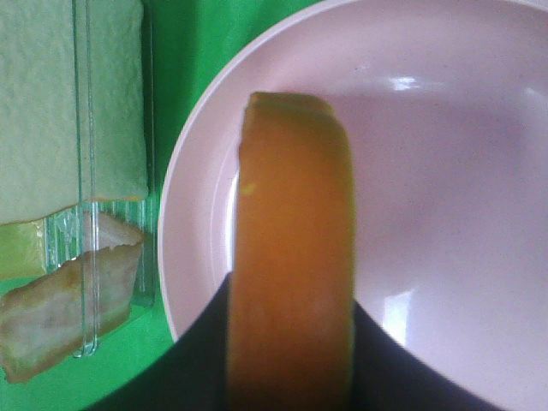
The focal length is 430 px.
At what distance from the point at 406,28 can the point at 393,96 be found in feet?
0.080

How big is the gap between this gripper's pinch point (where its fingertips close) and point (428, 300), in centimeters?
7.1

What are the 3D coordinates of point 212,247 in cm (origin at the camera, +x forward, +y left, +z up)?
(20.3, 2.9, -2.7)

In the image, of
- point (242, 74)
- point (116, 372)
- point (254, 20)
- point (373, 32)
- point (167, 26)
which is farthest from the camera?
point (116, 372)

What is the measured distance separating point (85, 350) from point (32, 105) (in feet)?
0.357

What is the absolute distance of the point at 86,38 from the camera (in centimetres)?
18.3

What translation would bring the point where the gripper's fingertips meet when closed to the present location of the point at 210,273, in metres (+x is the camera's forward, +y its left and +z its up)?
(0.084, 0.031, -0.008)

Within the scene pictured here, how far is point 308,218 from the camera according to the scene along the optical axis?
68 mm

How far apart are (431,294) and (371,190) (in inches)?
1.74

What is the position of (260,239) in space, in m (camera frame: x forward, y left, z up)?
(0.066, 0.002, -0.008)

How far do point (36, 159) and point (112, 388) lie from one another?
0.534 feet

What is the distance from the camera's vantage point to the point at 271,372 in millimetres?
64

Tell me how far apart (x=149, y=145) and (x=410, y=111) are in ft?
0.445

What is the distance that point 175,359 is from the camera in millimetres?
74

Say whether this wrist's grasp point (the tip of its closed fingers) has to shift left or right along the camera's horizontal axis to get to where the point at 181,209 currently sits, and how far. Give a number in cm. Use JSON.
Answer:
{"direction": "left", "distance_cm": 4.2}

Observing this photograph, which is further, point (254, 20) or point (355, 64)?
point (254, 20)

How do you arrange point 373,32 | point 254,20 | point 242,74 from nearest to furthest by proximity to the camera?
1. point 373,32
2. point 242,74
3. point 254,20

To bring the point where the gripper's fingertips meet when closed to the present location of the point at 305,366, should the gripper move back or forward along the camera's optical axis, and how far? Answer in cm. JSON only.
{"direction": "back", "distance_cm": 5.6}

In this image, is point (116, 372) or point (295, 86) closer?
point (295, 86)

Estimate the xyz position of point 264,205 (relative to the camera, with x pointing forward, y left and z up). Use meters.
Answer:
(0.067, 0.002, -0.002)

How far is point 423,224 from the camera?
0.517ft

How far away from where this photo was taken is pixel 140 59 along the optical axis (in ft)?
0.712

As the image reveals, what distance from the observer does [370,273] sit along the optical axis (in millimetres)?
170

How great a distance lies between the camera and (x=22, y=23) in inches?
6.38

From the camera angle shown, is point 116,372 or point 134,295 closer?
point 134,295

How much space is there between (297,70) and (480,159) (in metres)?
0.075

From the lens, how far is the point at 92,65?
0.616 feet
